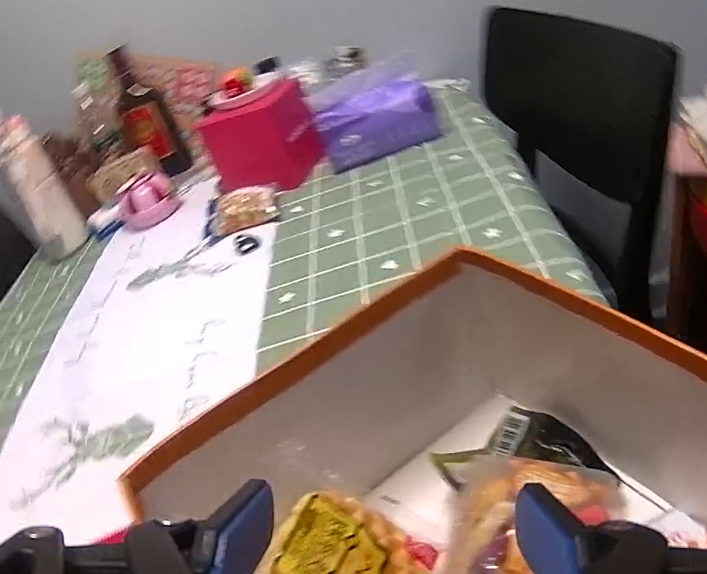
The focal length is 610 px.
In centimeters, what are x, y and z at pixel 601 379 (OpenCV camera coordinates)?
(11.7, 4.2, 27.1)

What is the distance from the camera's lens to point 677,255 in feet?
3.334

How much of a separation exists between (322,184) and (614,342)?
0.560 m

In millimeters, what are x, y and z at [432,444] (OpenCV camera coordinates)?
(48, 96, 363)

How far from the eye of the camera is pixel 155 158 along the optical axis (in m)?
1.018

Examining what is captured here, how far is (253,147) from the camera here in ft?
2.498

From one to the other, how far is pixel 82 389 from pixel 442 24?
2.580 ft

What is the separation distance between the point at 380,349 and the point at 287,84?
1.856ft

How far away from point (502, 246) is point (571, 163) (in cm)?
24.6

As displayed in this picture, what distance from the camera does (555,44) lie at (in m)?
0.673

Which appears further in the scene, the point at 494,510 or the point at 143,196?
the point at 143,196

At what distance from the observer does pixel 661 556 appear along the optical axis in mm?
78

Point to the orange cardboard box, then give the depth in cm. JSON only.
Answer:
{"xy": [691, 363], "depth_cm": 20.9}

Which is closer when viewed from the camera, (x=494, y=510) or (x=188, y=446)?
(x=494, y=510)

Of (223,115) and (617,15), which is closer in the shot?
(223,115)

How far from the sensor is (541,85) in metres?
0.709

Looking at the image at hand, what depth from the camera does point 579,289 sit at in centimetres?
43.8

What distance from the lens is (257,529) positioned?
11.9 centimetres
